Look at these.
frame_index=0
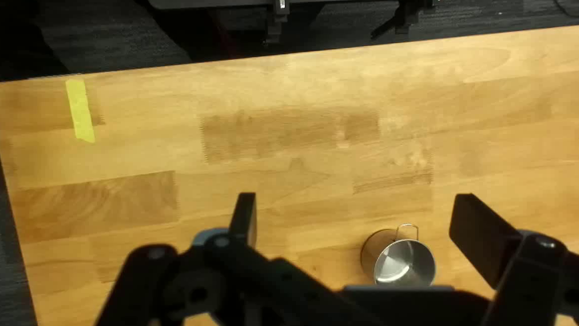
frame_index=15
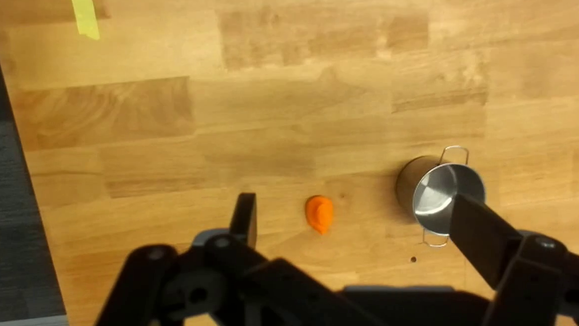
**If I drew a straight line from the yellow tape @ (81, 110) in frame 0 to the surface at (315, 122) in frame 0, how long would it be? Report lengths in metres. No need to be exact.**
approx. 0.34 metres

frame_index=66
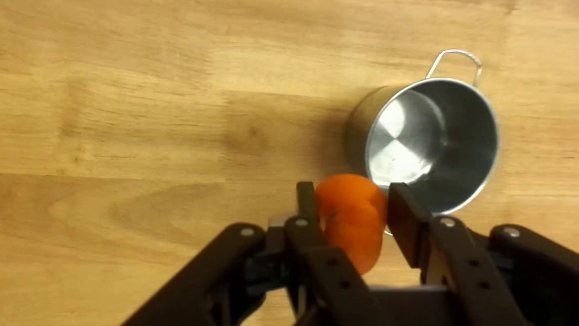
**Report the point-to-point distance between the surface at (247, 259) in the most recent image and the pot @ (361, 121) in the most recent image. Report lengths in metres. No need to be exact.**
approx. 0.19 metres

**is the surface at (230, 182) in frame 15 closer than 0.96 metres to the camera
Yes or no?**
yes

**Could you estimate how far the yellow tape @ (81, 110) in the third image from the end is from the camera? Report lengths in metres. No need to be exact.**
approx. 0.51 metres

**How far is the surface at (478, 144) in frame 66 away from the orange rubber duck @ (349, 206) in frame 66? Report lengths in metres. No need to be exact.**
approx. 0.17 metres

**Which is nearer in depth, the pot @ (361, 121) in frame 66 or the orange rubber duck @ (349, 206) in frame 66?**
the orange rubber duck

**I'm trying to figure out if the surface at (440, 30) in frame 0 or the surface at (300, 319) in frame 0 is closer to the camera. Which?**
the surface at (300, 319) in frame 0

